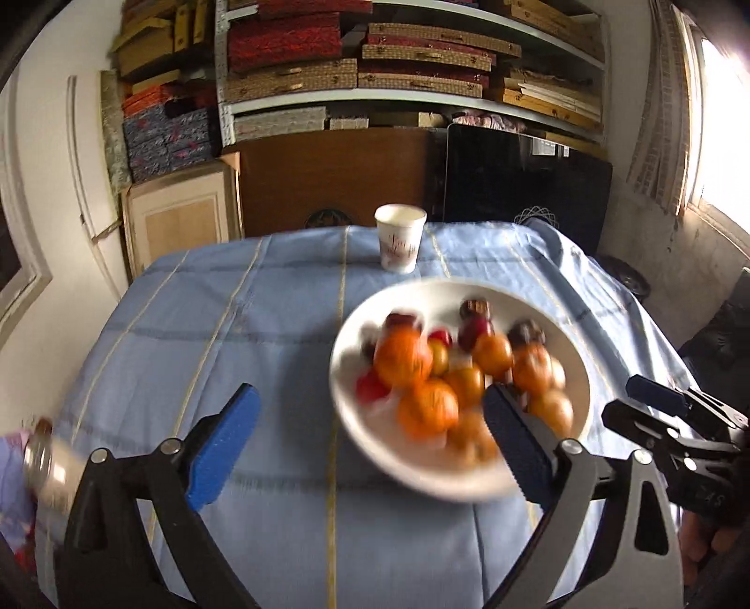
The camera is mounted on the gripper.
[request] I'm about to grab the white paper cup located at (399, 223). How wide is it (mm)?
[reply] about 60 millimetres
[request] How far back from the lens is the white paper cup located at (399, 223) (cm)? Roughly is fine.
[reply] about 37 centimetres
